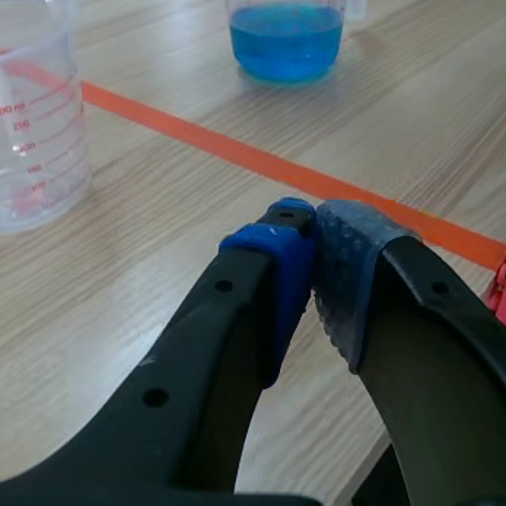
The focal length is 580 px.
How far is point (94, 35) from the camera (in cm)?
47.8
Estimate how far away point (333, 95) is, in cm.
37.9
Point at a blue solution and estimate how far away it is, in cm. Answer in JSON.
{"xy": [286, 41], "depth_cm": 37.0}
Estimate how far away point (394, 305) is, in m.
0.095
